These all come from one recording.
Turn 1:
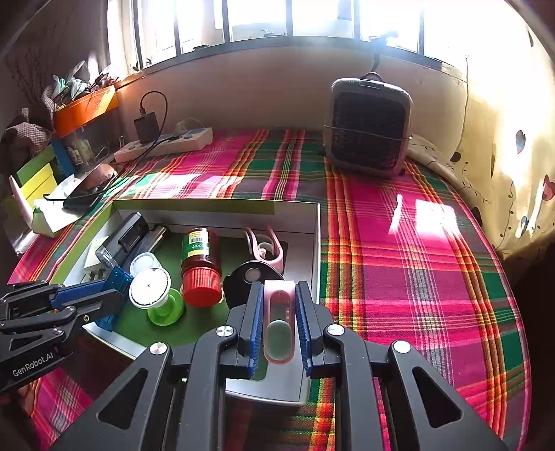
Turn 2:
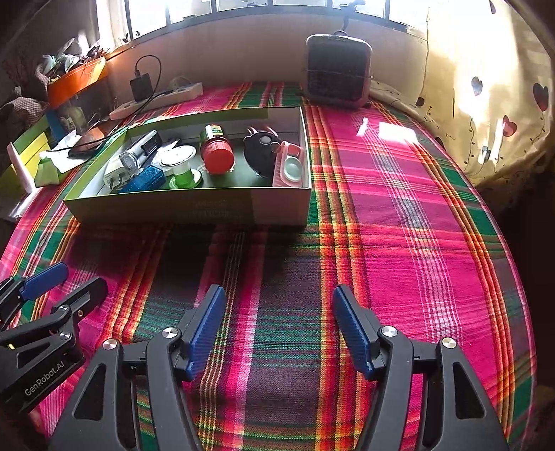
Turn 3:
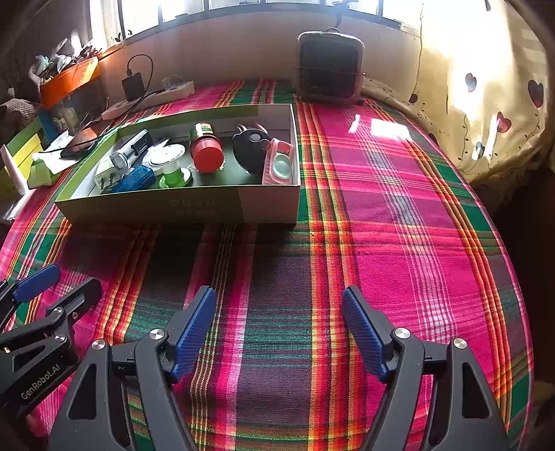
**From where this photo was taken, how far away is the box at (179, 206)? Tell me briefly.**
Maybe 14.2 centimetres.

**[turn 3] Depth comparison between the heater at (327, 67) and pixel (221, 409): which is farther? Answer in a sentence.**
The heater at (327, 67) is further.

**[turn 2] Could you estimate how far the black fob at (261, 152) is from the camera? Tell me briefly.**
Approximately 18.2 centimetres.

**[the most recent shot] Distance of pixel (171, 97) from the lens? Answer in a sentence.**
It's 38.1 centimetres away.

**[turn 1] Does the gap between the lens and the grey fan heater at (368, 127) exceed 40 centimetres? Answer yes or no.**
No.

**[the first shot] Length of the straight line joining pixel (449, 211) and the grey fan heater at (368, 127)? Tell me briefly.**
Close to 15.8 centimetres.

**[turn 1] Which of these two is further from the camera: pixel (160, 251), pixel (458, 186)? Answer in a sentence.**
Pixel (458, 186) lies farther out.

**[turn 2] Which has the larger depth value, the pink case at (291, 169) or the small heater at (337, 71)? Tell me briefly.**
Farther: the small heater

